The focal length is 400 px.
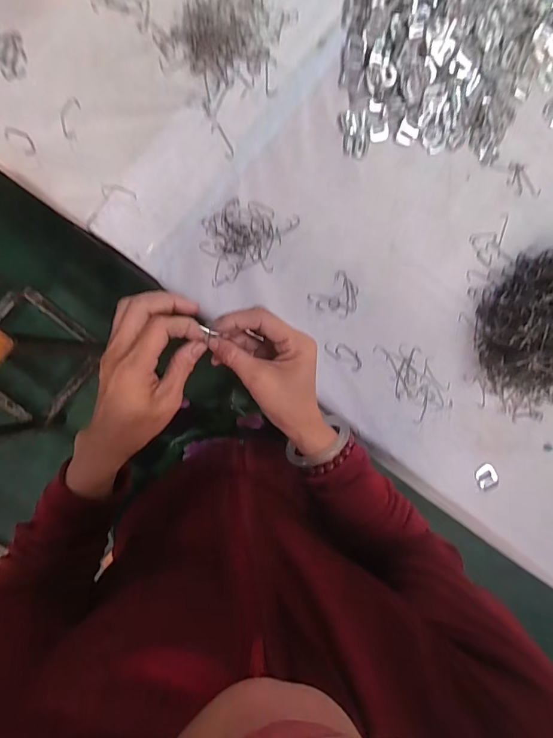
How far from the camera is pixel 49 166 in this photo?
46.9cm

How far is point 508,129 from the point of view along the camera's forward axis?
527 millimetres

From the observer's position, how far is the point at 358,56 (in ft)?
1.638

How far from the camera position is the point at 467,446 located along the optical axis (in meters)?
0.538

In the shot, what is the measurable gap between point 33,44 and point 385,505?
0.647m

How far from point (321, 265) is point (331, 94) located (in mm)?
217

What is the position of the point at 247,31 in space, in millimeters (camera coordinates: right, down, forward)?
(-36, -415, 488)

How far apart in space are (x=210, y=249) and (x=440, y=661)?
1.455 ft

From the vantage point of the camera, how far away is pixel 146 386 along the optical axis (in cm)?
28.8

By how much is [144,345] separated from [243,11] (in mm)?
473

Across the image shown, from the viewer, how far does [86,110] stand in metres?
0.470

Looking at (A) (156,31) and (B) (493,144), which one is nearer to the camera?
(A) (156,31)

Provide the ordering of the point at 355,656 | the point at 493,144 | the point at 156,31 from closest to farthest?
1. the point at 355,656
2. the point at 156,31
3. the point at 493,144

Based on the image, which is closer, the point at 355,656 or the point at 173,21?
the point at 355,656

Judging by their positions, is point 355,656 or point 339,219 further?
point 339,219

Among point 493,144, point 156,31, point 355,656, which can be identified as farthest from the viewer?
point 493,144

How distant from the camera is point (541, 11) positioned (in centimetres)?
49.7

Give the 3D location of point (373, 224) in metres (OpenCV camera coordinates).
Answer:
(0.126, -0.188, 0.515)

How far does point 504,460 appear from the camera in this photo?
543 millimetres

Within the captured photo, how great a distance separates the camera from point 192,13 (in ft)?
1.578

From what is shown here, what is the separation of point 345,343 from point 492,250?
0.241m

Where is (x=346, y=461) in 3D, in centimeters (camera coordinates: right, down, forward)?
(6.3, 8.2, 35.3)

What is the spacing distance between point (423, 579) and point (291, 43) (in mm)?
609
